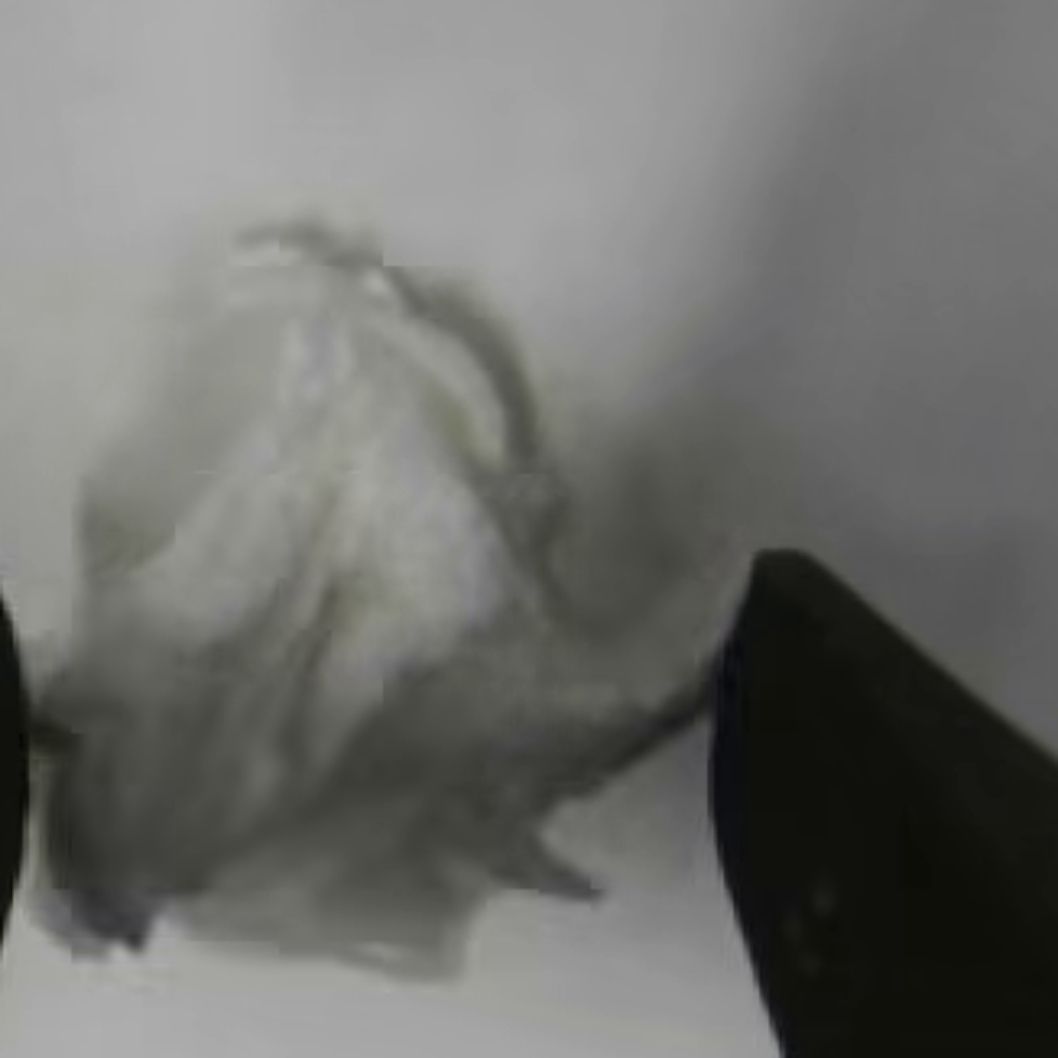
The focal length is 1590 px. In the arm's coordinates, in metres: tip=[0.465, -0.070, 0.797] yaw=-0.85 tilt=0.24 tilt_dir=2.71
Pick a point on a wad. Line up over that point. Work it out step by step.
Wad: pixel (335, 621)
Spot straight below the gripper: (374, 697)
Offset right in the picture ≈ -0.004 m
Offset up in the picture ≈ 0.005 m
Picture right, in the arm's axes = (cos(yaw), sin(yaw)) = (cos(-0.85), sin(-0.85)) = (0.660, -0.751)
Picture up, in the arm's axes = (-sin(yaw), cos(yaw)) = (0.751, 0.660)
Move = offset right × picture right + offset up × picture up = -0.004 × (0.660, -0.751) + 0.005 × (0.751, 0.660) = (0.001, 0.006) m
New position = tip + move = (0.465, -0.070) + (0.001, 0.006) = (0.466, -0.064) m
Distance to move = √(0.001² + 0.006²) = 0.006 m
Lined up before moving (within 0.02 m)? 0.006 < 0.02, so yes
